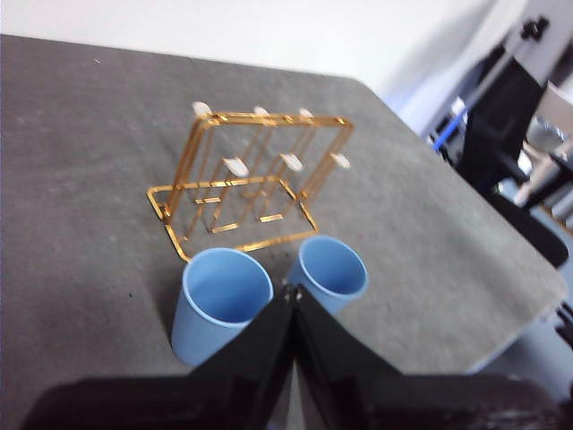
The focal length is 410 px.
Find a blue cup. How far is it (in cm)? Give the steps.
Location: (227, 287)
Edges: (171, 340), (252, 258)
Size in pixels = √((252 - 171)² + (340 - 258)²) = 115 px
Real size ≈ 11.3 cm
Depth = focal length · real size / size in pixels = 410 · 11.3 / 115 = 40.3 cm
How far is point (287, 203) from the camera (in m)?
0.655
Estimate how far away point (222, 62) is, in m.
0.895
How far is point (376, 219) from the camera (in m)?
0.731
